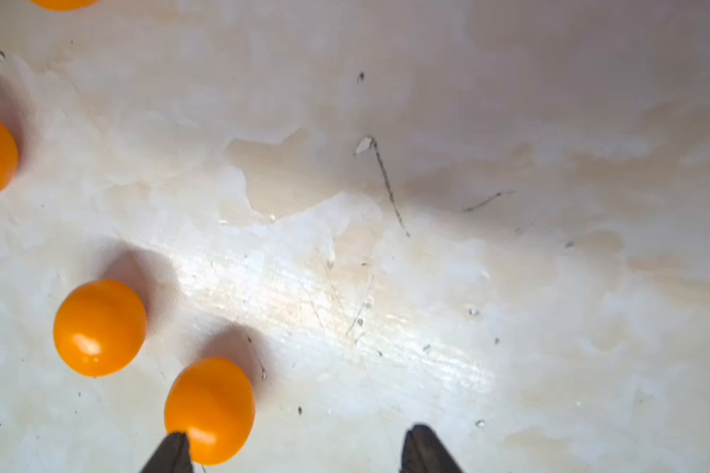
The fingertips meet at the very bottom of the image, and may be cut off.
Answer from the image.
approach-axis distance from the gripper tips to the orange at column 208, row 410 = 5.1 cm.
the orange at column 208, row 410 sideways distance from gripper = 2.9 cm to the left.
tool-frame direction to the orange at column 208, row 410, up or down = Down.
